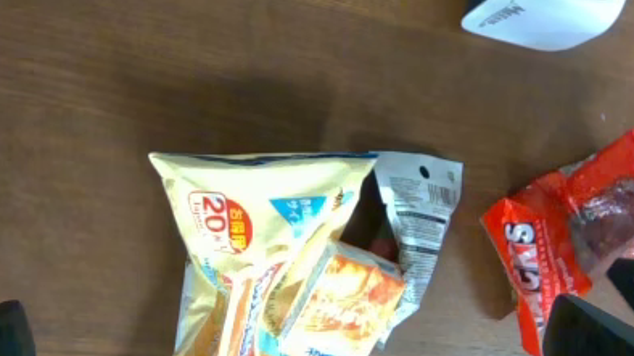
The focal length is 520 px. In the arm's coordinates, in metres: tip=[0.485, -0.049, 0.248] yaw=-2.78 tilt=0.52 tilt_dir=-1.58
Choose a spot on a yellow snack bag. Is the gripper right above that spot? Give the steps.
Yellow snack bag: at (264, 205)
Going straight down, the gripper lands at: (218, 215)
Offset right in the image ≈ 0.026 m
Offset up in the image ≈ 0.004 m
Image right, in the arm's axes = (cos(yaw), sin(yaw)) = (cos(-2.78), sin(-2.78)) = (-0.935, -0.354)
Image up, in the arm's axes = (-sin(yaw), cos(yaw)) = (0.354, -0.935)
Move = offset right · image right + offset up · image up = 0.026 · (-0.935, -0.354) + 0.004 · (0.354, -0.935) = (-0.023, -0.013) m
New position = tip + move = (0.485, -0.049) + (-0.023, -0.013) = (0.462, -0.062) m
Length of the move = √((-0.023)² + (-0.013)²) = 0.026 m
Lined up (within 0.02 m)? 0.026 ≥ 0.02, so no
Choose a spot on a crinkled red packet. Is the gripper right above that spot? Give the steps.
Crinkled red packet: at (583, 219)
Going straight down, the gripper lands at: (218, 215)
Offset right in the image ≈ 0.245 m
Offset up in the image ≈ -0.009 m
Image right, in the arm's axes = (cos(yaw), sin(yaw)) = (cos(-2.78), sin(-2.78)) = (-0.935, -0.354)
Image up, in the arm's axes = (-sin(yaw), cos(yaw)) = (0.354, -0.935)
Move = offset right · image right + offset up · image up = 0.245 · (-0.935, -0.354) + (-0.009) · (0.354, -0.935) = (-0.232, -0.078) m
New position = tip + move = (0.485, -0.049) + (-0.232, -0.078) = (0.253, -0.127) m
Length of the move = √((-0.232)² + (-0.078)²) = 0.245 m
Lined up (within 0.02 m)? 0.245 ≥ 0.02, so no
